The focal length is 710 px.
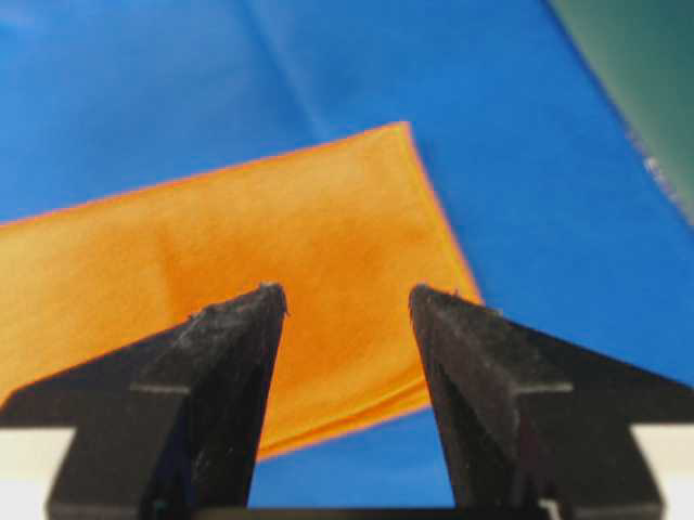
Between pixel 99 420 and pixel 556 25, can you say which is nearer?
pixel 99 420

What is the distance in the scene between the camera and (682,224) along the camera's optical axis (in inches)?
14.58

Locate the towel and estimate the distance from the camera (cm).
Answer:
(248,260), 34.4 cm

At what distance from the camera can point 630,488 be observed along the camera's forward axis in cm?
7.8

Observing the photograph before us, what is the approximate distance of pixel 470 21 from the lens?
0.41m

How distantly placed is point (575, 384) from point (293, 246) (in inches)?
10.26

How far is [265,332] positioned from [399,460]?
0.19m

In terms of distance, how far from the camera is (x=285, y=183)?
1.195 feet

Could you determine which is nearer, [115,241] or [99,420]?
[99,420]

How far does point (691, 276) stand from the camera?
14.09 inches

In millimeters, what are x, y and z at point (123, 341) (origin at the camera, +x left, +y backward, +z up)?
(101, -325, -33)

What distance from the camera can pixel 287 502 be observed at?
0.30m

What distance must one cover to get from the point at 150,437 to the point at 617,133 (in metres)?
0.37

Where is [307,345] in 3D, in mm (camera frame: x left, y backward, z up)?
(17, -331, -35)

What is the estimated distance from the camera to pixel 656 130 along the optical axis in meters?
0.39

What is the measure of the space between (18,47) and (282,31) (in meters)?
0.15

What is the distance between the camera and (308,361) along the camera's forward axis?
0.33 metres
